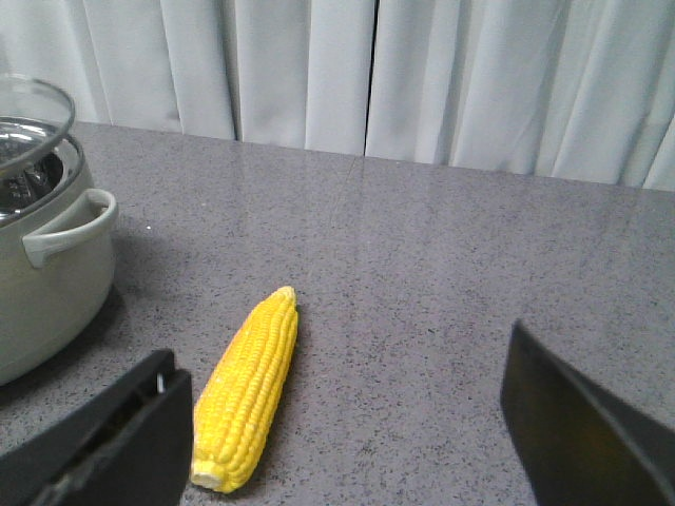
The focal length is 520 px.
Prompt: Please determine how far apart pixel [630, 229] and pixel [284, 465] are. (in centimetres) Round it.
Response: 50 centimetres

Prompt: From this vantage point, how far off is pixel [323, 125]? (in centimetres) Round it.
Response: 76 centimetres

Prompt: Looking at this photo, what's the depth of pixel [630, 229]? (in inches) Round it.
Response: 25 inches

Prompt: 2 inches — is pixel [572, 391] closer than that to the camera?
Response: no

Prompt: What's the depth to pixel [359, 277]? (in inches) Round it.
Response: 20 inches

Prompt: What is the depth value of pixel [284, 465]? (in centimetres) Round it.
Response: 34 centimetres

